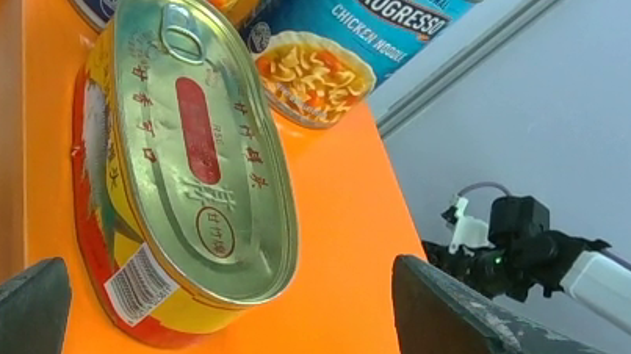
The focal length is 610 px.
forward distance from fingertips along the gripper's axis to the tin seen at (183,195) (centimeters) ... 5
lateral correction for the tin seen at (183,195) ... left
